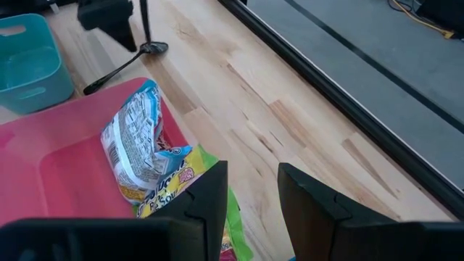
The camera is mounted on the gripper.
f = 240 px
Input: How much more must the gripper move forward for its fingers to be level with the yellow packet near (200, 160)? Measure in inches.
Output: around 4.1 inches
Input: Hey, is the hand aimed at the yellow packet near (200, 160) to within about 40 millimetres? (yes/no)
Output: no
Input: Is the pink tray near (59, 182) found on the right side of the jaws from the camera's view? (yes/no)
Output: no
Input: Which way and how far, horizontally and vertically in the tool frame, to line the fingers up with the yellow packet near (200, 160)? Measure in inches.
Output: left: 1.6 inches, then down: 1.9 inches
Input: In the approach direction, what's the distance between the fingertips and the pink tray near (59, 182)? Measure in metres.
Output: around 0.161 metres
